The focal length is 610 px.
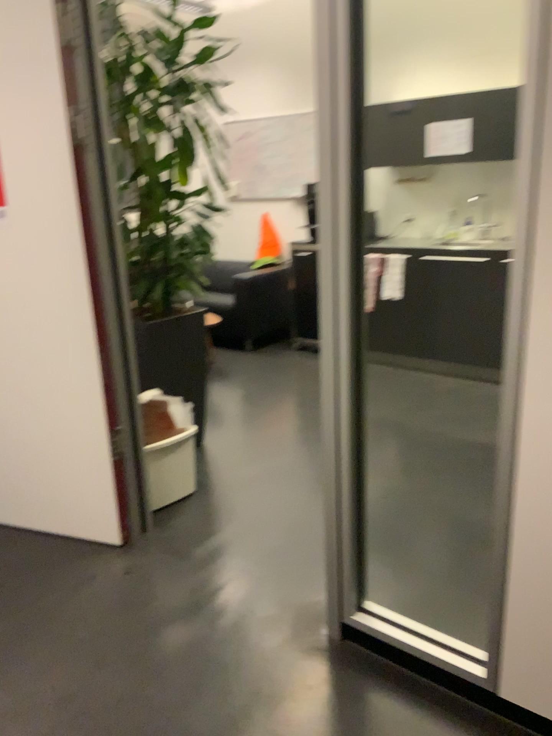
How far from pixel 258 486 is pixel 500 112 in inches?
115

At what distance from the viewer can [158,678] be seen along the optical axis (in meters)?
1.75

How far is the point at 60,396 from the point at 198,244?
3.58ft

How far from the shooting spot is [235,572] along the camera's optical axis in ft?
7.27

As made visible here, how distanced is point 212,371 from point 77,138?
8.61ft

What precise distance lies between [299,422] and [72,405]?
1.60 metres

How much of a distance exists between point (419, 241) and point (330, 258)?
3486 mm

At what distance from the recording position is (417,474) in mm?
2898

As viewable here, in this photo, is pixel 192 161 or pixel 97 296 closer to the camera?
pixel 97 296

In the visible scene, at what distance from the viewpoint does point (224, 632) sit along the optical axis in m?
1.91

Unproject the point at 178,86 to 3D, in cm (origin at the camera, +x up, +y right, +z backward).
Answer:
(125, -44, -280)

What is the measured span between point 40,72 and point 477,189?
3.39 meters

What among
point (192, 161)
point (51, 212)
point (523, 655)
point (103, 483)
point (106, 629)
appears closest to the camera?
point (523, 655)

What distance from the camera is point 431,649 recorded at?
1.68m

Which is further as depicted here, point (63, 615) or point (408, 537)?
point (408, 537)

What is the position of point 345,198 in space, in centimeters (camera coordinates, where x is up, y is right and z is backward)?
(39, 17, -148)

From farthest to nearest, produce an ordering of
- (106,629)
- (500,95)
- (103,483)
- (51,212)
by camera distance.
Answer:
(500,95) > (103,483) > (51,212) > (106,629)

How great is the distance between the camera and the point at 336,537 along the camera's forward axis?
176cm

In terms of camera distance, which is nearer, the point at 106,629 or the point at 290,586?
the point at 106,629

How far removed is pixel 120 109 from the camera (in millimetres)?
2842

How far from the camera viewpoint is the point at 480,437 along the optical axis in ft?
10.8

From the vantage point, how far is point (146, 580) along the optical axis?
219 cm

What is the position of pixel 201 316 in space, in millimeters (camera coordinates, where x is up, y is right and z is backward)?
(226, -380, -3178)
